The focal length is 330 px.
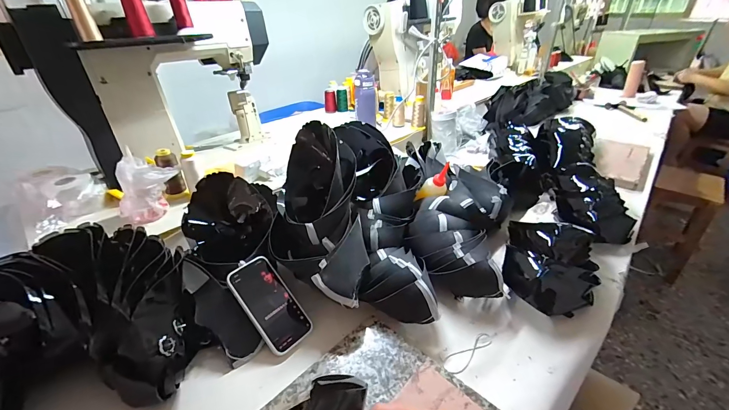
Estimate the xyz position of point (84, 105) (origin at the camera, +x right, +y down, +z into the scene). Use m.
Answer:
(-0.666, -0.236, 0.788)

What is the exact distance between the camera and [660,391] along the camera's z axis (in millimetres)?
1211

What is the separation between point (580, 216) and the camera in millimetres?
814

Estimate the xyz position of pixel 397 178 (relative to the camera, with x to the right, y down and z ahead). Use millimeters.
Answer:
(77, -62, 783)

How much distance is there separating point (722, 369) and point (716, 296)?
48.5 cm

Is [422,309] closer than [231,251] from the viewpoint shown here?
Yes

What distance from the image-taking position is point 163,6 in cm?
86.1

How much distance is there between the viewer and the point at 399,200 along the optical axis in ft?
2.568

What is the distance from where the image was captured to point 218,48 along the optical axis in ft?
3.135

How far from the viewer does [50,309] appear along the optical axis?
47.3cm

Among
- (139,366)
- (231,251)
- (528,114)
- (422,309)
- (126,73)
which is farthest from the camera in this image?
(528,114)

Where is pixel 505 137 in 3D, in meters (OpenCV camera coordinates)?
(0.495, -0.239, 1.168)

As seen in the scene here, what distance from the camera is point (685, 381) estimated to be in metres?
1.238

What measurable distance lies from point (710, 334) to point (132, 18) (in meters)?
2.314

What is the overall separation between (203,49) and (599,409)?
149.4cm

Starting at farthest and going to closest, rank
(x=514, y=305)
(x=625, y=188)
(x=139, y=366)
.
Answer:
(x=625, y=188) → (x=514, y=305) → (x=139, y=366)

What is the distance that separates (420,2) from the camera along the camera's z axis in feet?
4.644

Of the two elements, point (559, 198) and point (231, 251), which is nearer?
point (231, 251)

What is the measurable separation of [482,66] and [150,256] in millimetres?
1960

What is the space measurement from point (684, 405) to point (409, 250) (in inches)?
50.62

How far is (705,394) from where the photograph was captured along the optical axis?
1191 millimetres

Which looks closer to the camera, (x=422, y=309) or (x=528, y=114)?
(x=422, y=309)

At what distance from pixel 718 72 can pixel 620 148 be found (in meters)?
1.489
